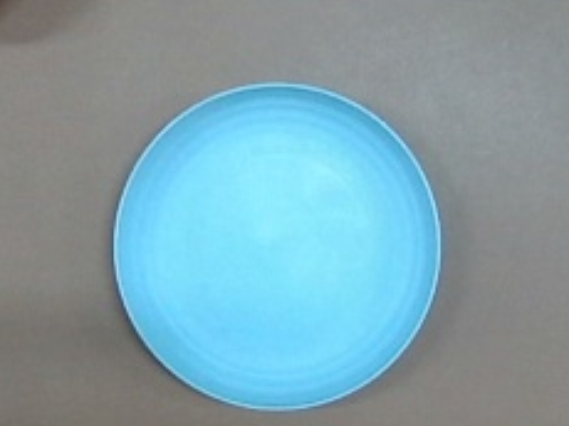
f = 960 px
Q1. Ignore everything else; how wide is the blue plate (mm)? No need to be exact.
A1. 200

